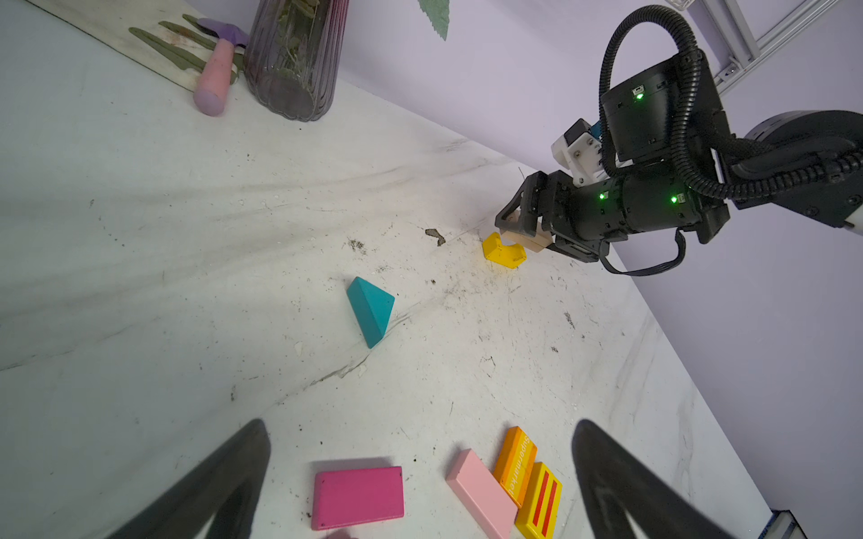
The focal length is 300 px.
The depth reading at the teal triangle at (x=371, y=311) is 266 millimetres.
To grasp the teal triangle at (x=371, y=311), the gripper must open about 38 millimetres.
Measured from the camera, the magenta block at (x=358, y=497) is 205 millimetres away.
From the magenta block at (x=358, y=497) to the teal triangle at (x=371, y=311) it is 125 millimetres.
